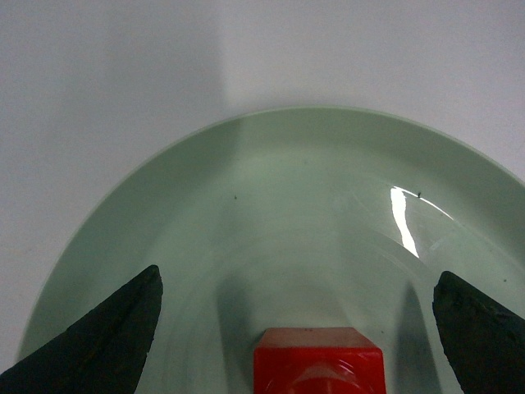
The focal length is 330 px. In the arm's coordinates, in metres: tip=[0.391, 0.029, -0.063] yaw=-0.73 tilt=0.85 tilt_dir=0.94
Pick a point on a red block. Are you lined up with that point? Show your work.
Red block: at (319, 361)
Spot straight below the gripper: (297, 283)
Offset right in the picture ≈ 0.005 m
Offset up in the picture ≈ -0.022 m
Picture right, in the arm's axes = (cos(yaw), sin(yaw)) = (cos(-0.73), sin(-0.73)) = (0.745, -0.667)
Picture up, in the arm's axes = (-sin(yaw), cos(yaw)) = (0.667, 0.745)
Move = offset right × picture right + offset up × picture up = 0.005 × (0.745, -0.667) + (-0.022) × (0.667, 0.745) = (-0.011, -0.020) m
New position = tip + move = (0.391, 0.029) + (-0.011, -0.020) = (0.380, 0.009) m
Distance to move = √((-0.011)² + (-0.020)²) = 0.023 m
Lined up (within 0.02 m)? 0.023 ≥ 0.02, so no
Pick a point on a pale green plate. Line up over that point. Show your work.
Pale green plate: at (328, 181)
Spot straight below the gripper: (297, 283)
Offset right in the picture ≈ 0.012 m
Offset up in the picture ≈ 0.038 m
Picture right, in the arm's axes = (cos(yaw), sin(yaw)) = (cos(-0.73), sin(-0.73)) = (0.745, -0.667)
Picture up, in the arm's axes = (-sin(yaw), cos(yaw)) = (0.667, 0.745)
Move = offset right × picture right + offset up × picture up = 0.012 × (0.745, -0.667) + 0.038 × (0.667, 0.745) = (0.034, 0.020) m
New position = tip + move = (0.391, 0.029) + (0.034, 0.020) = (0.425, 0.049) m
Distance to move = √(0.034² + 0.020²) = 0.039 m
Already lined up (within 0.02 m)? 0.039 ≥ 0.02, so no
